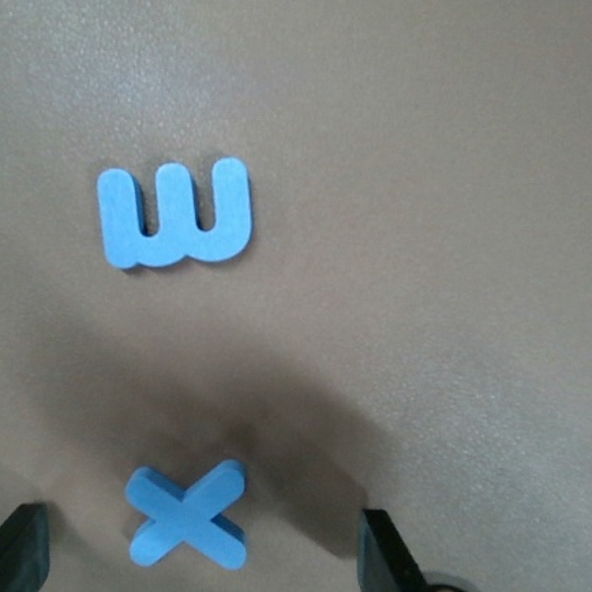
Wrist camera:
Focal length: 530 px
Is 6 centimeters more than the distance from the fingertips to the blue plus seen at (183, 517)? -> yes
